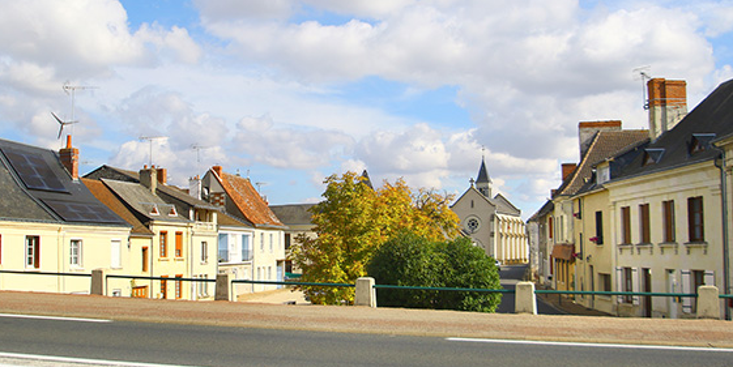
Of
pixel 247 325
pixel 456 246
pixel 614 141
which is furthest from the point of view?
pixel 614 141

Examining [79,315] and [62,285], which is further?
[62,285]

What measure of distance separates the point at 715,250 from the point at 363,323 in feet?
51.4

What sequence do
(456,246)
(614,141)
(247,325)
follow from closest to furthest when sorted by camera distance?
(247,325), (456,246), (614,141)

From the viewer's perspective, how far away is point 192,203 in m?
47.0

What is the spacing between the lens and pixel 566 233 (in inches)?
1791

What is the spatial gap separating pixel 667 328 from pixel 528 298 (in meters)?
3.21

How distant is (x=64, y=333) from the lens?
12.7 m

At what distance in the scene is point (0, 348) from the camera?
36.6 ft

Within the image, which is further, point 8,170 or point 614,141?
point 614,141

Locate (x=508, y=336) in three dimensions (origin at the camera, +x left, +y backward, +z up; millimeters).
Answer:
(-2651, -13156, -2847)

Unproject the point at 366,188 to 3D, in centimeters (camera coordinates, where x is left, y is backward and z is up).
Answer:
(0, -3494, -26)

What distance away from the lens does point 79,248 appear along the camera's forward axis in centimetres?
3469

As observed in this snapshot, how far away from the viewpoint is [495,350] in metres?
11.5

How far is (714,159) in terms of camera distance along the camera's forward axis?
79.0 ft

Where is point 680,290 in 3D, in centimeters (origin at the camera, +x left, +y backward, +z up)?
(-1200, -2706, -410)

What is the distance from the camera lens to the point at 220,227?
52016mm

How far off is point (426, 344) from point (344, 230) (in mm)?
21910

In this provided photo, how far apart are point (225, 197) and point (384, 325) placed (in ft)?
156

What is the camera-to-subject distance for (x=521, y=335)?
13.4m

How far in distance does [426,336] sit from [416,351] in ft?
6.58

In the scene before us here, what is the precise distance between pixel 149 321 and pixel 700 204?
20.2 metres

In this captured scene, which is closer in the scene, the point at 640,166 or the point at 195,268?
the point at 640,166
